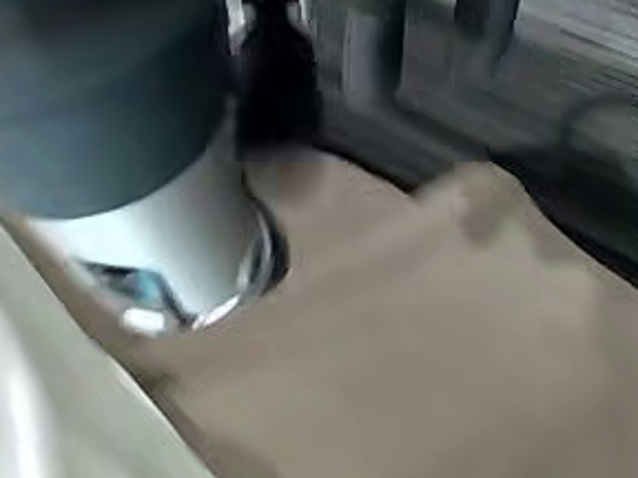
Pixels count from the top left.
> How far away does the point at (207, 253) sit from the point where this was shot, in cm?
11.2 centimetres.
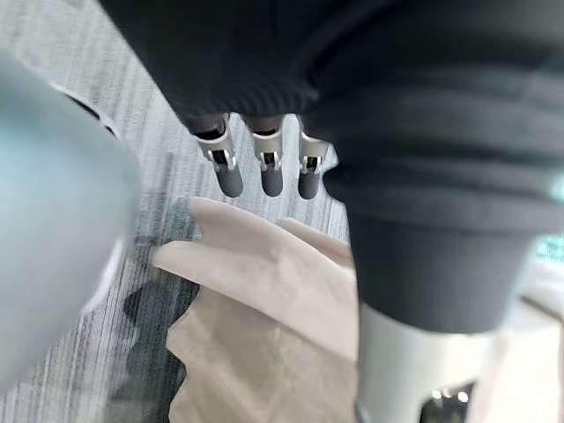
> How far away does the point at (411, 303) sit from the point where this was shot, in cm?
7.2 centimetres.
